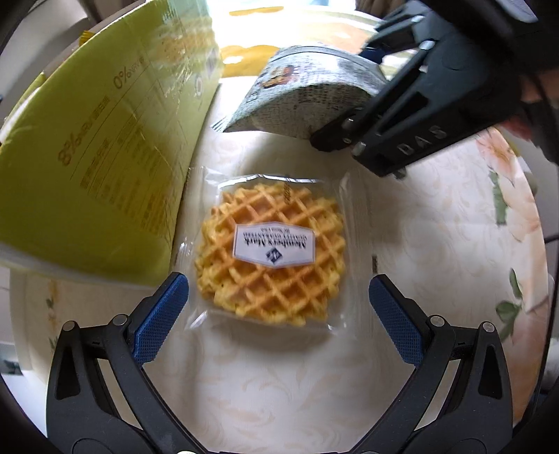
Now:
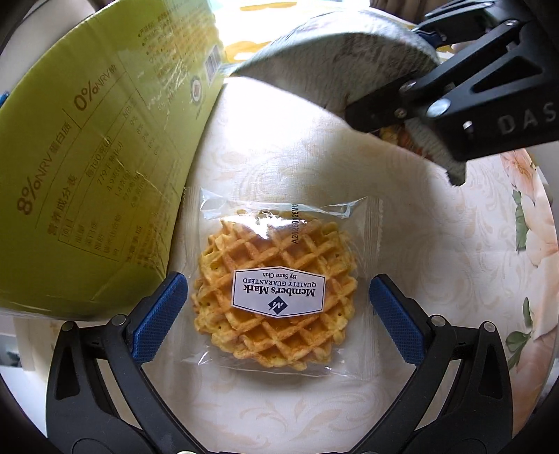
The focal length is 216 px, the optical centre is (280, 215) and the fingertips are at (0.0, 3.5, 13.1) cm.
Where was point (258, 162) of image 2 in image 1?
[254, 148]
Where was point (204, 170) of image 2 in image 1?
[205, 156]
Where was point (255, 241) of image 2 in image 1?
[255, 205]
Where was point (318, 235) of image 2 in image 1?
[308, 200]
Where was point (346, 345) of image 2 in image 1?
[340, 298]
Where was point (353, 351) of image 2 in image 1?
[347, 305]
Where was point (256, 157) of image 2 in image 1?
[252, 144]
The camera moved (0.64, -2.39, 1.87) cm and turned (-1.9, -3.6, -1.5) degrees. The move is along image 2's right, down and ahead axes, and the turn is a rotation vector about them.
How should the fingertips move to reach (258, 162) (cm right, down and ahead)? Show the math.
In image 1: (254, 148)
Lens distortion: too large to triangulate
Depth by eye ~ 15.6 cm
Right of the camera = (x - centre x) * depth / focal length = (258 - 280) * 15.6 / 216 = -1.6 cm
Down from the camera = (y - centre y) * depth / focal length = (162 - 215) * 15.6 / 216 = -3.8 cm
From the fingertips = (right, down, depth) - fingertips = (-1.6, -3.8, 15.6) - (0.0, 3.5, 13.1) = (-1.6, -7.3, 2.5) cm
Would the fingertips close on that exact spot? no
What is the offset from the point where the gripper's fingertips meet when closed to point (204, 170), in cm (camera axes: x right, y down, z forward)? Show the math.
In image 1: (205, 156)
Lens distortion: too large to triangulate
Depth by eye ~ 15.5 cm
Right of the camera ~ -5.7 cm
Down from the camera ~ -3.4 cm
From the fingertips = (right, down, depth) - fingertips = (-5.7, -3.4, 15.5) - (0.0, 3.5, 13.1) = (-5.7, -6.9, 2.4) cm
Would the fingertips close on that exact spot? no
